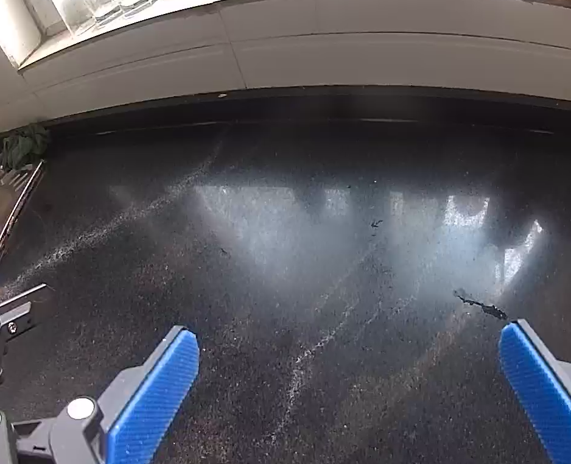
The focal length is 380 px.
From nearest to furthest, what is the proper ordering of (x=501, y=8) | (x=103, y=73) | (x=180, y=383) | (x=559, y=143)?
(x=180, y=383), (x=501, y=8), (x=559, y=143), (x=103, y=73)

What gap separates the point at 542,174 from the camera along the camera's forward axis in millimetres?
339

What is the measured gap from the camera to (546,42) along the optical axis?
28.6cm

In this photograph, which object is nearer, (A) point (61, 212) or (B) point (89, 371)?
(B) point (89, 371)

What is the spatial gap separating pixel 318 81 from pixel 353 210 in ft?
0.58

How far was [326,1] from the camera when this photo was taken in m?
0.34

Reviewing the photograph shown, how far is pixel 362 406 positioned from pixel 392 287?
111 mm

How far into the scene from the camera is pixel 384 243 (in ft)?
1.15

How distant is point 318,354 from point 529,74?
37.9 centimetres

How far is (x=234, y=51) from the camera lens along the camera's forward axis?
424mm

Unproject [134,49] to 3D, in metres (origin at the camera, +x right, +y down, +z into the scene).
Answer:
(-0.222, -0.248, 0.447)

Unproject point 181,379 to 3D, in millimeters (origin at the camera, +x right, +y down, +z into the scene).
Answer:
(-34, 45, 107)

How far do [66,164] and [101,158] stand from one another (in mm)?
101

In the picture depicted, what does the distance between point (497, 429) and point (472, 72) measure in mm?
370

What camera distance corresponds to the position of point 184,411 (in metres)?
0.31

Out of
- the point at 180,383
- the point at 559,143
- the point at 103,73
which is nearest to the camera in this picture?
the point at 180,383

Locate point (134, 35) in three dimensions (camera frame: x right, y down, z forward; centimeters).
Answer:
(-21.6, -25.8, 42.5)

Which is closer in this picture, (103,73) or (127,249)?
(127,249)

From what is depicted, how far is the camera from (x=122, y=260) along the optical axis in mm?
425

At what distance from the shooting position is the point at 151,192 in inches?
18.65

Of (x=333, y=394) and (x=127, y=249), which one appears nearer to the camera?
(x=333, y=394)

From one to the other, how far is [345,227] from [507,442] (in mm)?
255

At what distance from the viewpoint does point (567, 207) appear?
1.018 ft
